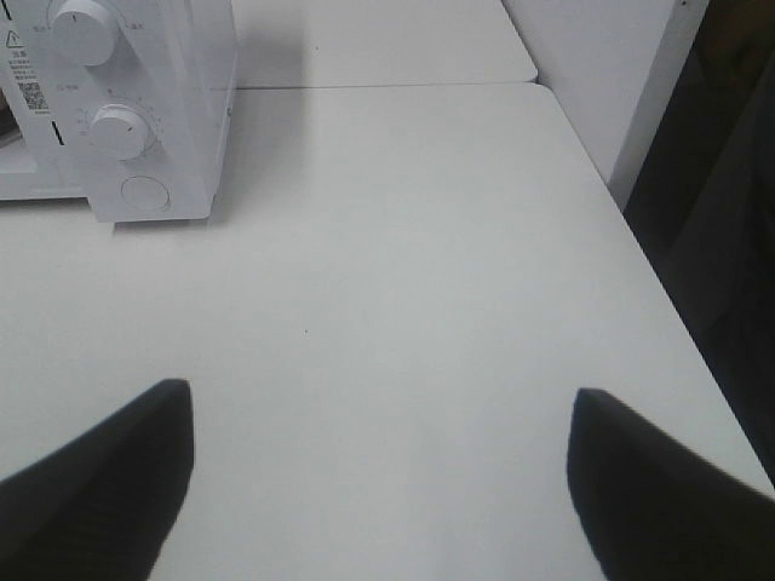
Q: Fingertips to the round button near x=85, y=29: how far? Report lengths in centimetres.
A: roughly 36.4 cm
